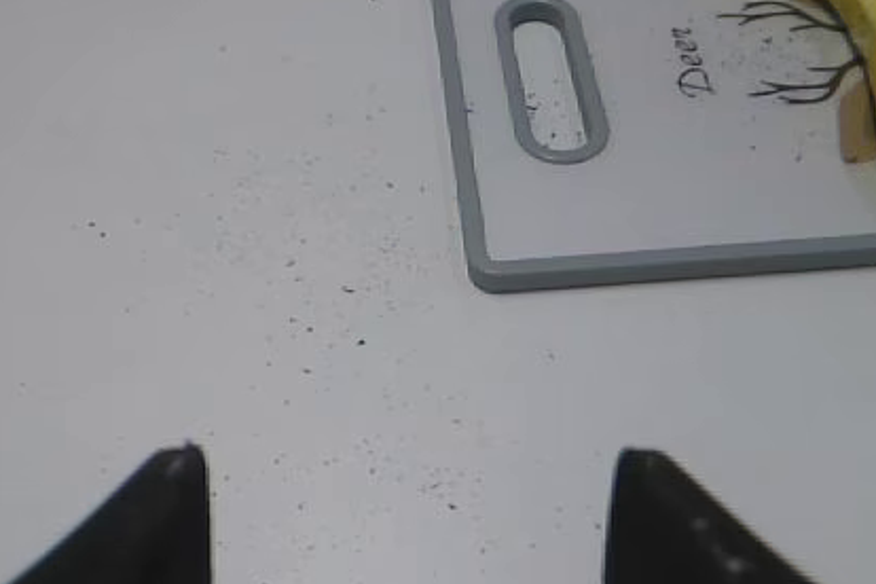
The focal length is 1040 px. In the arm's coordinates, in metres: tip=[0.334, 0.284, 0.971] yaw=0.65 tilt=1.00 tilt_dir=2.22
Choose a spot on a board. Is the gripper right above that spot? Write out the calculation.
Board: pixel (595, 208)
Going straight down, the gripper lands: below the picture
Error right in the picture ~ 0.081 m
Error up in the picture ~ 0.221 m
Picture right, in the arm's axes = (cos(yaw), sin(yaw)) = (cos(0.65), sin(0.65)) = (0.796, 0.605)
Picture up, in the arm's axes = (-sin(yaw), cos(yaw)) = (-0.605, 0.796)
Move = error right * picture right + error up * picture up = 0.081 * (0.796, 0.605) + 0.221 * (-0.605, 0.796) = (-0.069, 0.225) m
New position = tip + move = (0.334, 0.284) + (-0.069, 0.225) = (0.265, 0.509) m
Distance to move = sqrt((-0.069)**2 + 0.225**2) = 0.235 m
Lined up (within 0.02 m)? 0.235 >= 0.02, so no
